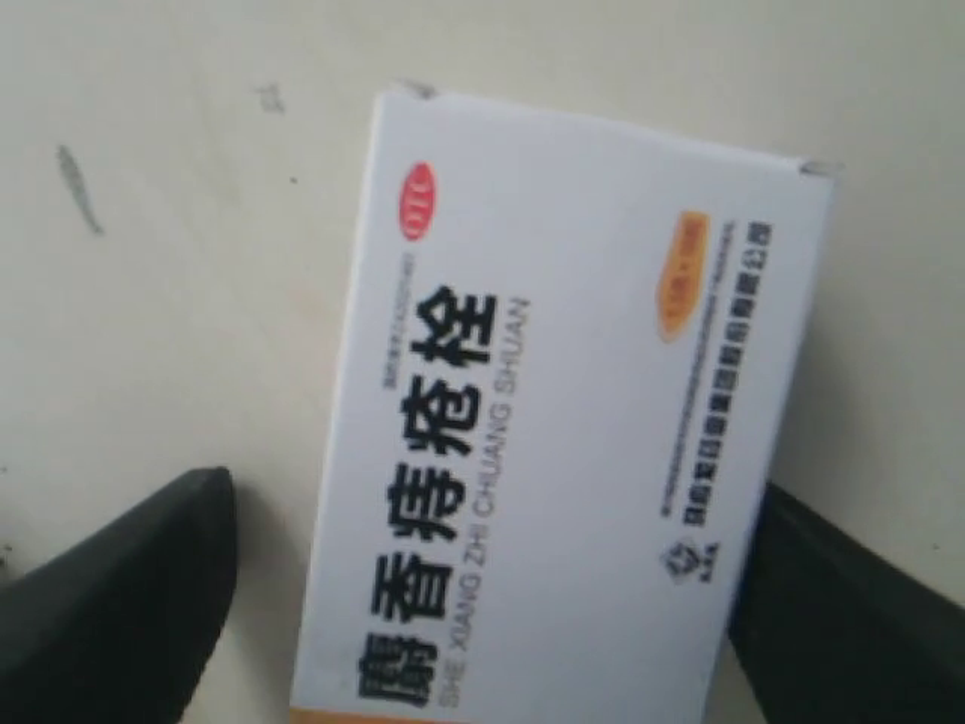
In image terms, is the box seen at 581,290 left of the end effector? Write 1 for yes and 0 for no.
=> 0
